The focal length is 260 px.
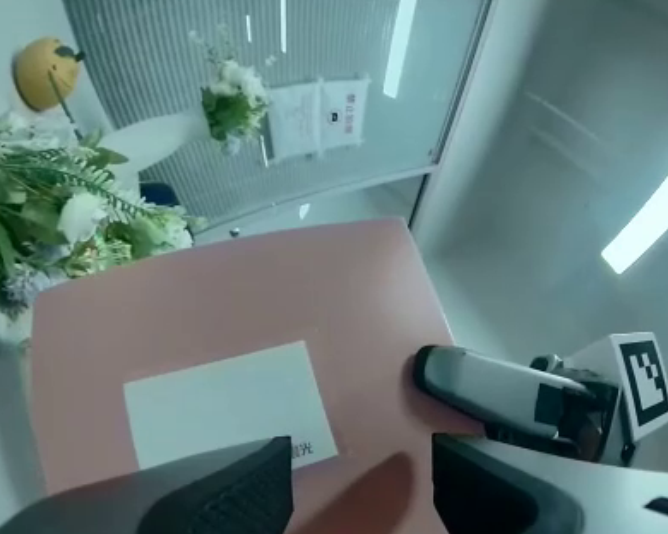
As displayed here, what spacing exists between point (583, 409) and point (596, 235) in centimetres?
241.7

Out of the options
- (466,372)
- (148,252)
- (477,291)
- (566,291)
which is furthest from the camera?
(477,291)

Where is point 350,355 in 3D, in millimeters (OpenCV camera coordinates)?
(7, 39, 111)

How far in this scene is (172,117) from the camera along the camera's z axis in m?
0.44

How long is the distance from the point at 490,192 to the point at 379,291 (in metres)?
2.69

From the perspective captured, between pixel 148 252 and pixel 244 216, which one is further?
pixel 244 216

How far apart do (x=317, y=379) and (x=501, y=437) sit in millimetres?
98

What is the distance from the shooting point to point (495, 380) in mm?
97

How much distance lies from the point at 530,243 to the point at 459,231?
2.483ft

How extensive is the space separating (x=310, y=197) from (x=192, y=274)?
1.38 meters

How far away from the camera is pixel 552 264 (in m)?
1.92

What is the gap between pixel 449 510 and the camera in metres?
0.06

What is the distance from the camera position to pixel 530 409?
87 millimetres

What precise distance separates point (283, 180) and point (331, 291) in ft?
4.22

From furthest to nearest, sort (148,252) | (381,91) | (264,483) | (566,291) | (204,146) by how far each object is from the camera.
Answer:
1. (566,291)
2. (381,91)
3. (204,146)
4. (148,252)
5. (264,483)

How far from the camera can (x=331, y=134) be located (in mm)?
1223

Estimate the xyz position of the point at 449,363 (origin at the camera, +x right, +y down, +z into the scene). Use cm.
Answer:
(5.2, 4.3, 10.5)

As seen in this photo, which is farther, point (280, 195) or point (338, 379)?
point (280, 195)

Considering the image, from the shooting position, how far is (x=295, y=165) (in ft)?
4.16

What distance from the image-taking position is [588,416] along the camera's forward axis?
0.251 ft

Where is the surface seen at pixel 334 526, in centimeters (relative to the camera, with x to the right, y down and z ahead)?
(-0.3, 11.3, 8.0)

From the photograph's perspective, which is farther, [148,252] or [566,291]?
[566,291]

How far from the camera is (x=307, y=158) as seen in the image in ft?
4.18
